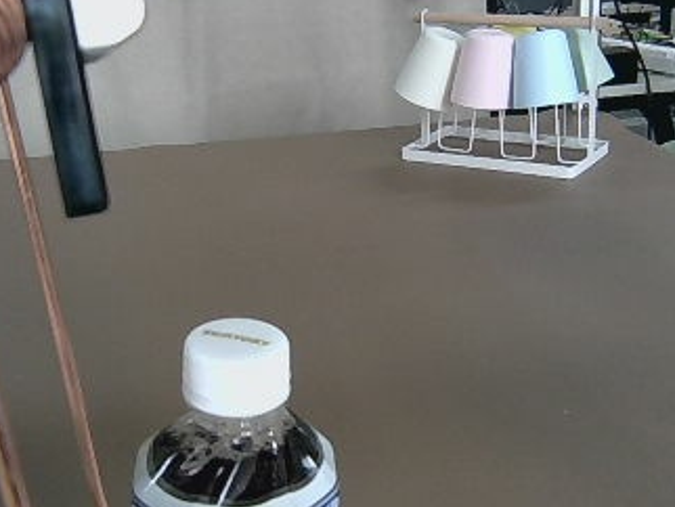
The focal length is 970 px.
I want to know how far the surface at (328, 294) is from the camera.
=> Around 0.848 m
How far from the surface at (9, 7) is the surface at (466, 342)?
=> Around 0.625 m
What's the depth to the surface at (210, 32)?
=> Around 1.914 m
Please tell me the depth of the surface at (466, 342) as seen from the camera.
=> Around 0.749 m
